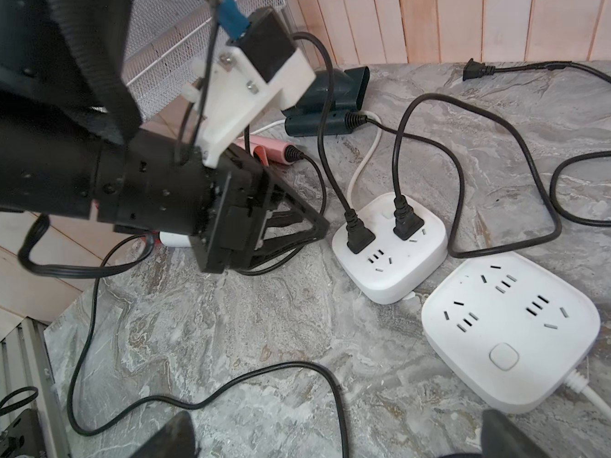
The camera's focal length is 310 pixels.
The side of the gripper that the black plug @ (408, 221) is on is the right.
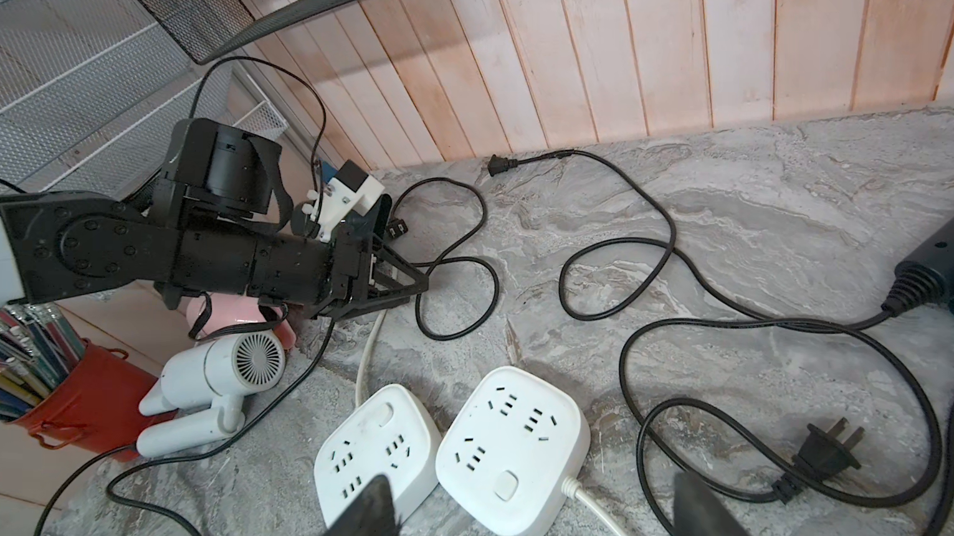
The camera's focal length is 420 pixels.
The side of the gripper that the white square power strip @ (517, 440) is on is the left.
